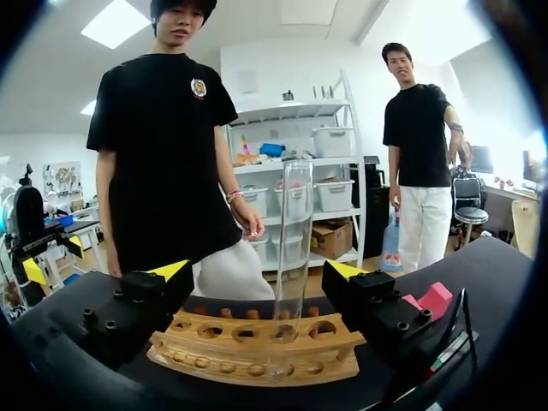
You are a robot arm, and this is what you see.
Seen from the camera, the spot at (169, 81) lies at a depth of 350 mm.
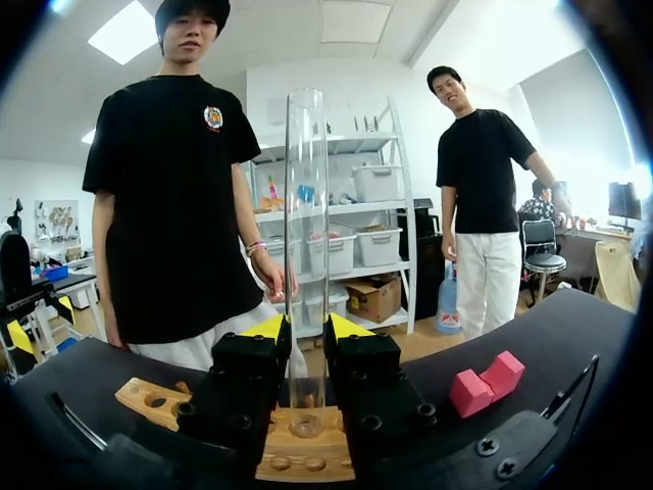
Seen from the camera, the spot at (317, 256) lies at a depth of 103 mm.
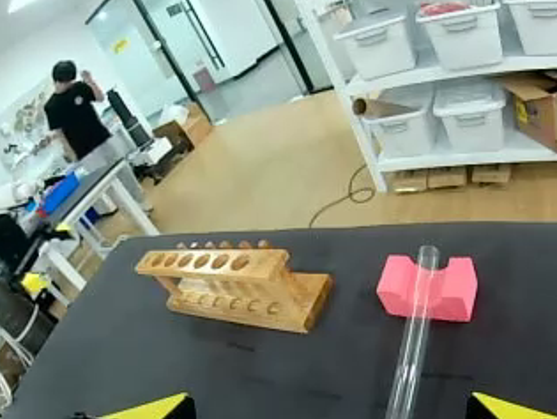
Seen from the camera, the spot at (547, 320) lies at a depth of 236 mm.
